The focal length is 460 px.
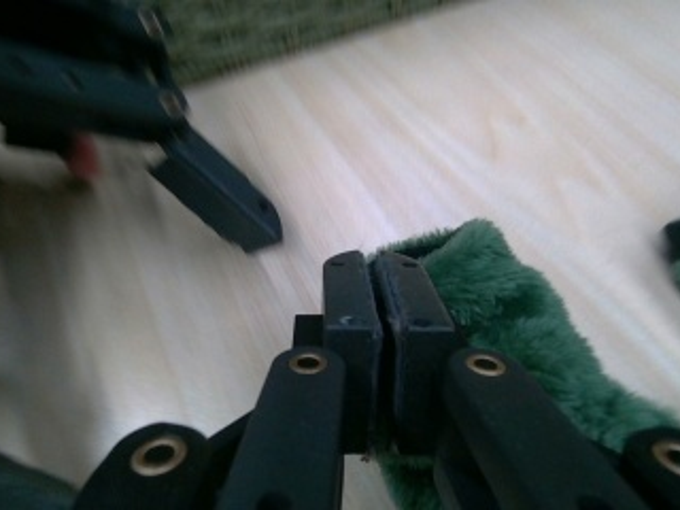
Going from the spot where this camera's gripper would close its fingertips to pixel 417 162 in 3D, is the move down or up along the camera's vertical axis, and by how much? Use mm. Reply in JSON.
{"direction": "up", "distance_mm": 40}

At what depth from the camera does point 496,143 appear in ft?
0.576

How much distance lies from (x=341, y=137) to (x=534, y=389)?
0.135 m

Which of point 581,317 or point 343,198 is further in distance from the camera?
point 343,198

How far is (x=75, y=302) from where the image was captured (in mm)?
143

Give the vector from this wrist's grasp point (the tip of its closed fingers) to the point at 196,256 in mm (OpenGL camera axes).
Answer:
(-52, 6, -39)

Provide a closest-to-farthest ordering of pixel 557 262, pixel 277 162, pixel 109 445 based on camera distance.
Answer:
1. pixel 109 445
2. pixel 557 262
3. pixel 277 162

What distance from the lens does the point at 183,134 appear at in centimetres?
12.7

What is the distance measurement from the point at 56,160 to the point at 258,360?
0.120 metres

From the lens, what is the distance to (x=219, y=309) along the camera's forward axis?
0.463 feet

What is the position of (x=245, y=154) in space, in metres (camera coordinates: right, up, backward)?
(-0.036, 0.039, -0.176)

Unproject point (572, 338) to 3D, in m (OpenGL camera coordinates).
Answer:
(0.049, -0.018, -0.098)

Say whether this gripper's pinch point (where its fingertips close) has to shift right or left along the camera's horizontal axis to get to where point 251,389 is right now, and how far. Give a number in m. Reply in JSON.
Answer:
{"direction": "left", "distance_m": 0.029}

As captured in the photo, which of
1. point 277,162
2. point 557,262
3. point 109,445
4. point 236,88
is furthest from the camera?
point 236,88

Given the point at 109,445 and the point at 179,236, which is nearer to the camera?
the point at 109,445

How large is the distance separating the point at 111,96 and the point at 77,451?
9.3 centimetres

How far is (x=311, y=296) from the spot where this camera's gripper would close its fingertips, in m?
0.033

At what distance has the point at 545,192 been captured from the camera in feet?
0.532

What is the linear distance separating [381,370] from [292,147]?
119 millimetres

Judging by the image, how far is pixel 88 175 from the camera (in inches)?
6.46

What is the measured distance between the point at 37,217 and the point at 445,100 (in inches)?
6.37

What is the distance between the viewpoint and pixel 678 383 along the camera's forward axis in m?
0.127

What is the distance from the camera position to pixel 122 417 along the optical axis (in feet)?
0.406

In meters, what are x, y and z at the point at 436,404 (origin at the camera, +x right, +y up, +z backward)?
(0.015, -0.024, -0.074)

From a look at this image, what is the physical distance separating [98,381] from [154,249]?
0.045m

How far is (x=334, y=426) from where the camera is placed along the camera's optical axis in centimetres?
5.6

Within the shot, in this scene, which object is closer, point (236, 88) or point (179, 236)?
point (179, 236)
